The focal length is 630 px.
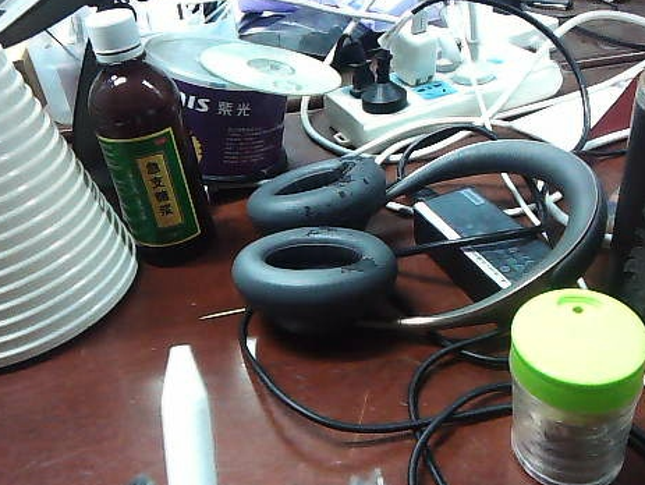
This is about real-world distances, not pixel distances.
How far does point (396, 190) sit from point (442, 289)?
0.302 feet

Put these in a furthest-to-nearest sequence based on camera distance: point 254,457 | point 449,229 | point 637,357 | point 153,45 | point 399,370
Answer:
1. point 153,45
2. point 449,229
3. point 399,370
4. point 254,457
5. point 637,357

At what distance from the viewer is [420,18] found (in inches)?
22.71

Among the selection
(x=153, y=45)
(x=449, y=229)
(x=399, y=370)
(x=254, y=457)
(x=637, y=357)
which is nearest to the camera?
(x=637, y=357)

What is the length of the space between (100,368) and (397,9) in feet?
1.731

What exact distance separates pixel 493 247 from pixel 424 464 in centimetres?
14.6

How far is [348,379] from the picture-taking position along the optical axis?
358mm

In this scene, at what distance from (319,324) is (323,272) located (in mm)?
30

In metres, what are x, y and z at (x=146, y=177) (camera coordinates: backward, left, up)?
(-0.427, 0.119, 0.044)

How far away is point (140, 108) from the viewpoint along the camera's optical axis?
40.7cm

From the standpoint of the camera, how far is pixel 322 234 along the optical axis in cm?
39.5

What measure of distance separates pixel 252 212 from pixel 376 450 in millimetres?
186

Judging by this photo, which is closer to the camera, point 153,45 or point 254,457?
point 254,457

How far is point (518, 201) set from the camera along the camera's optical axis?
1.521 ft

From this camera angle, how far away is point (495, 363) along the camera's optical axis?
0.351m

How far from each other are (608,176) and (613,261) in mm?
165

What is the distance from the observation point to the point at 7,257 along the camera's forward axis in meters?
0.375

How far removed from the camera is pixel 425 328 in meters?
0.362

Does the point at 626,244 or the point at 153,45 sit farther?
the point at 153,45

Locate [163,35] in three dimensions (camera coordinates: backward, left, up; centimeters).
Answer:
(-53.6, 13.5, 17.5)

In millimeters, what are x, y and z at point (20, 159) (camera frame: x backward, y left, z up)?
(-376, 181, 50)

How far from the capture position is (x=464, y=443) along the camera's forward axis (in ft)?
1.035

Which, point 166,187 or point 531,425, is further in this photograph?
point 166,187
